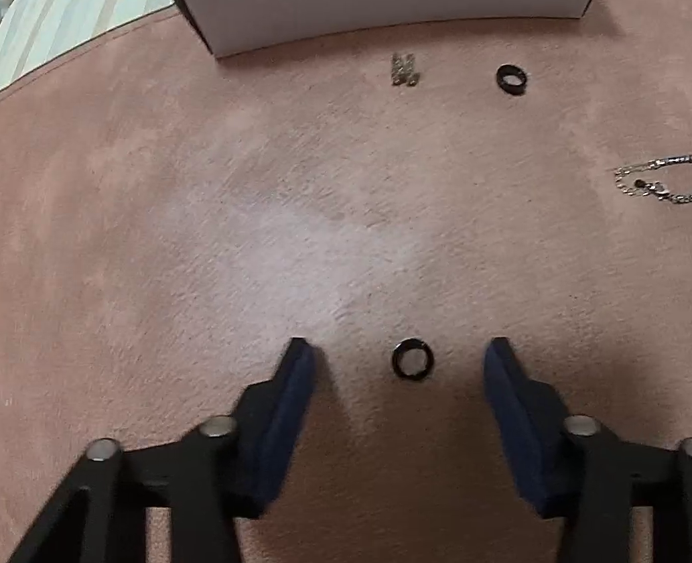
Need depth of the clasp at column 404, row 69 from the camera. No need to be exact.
15 cm

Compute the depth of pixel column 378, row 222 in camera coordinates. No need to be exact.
14 cm

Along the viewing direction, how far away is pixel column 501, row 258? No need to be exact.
13 cm

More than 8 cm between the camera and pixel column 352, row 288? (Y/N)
Y

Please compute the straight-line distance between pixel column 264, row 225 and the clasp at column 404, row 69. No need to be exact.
8 cm

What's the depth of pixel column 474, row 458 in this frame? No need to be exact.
12 cm

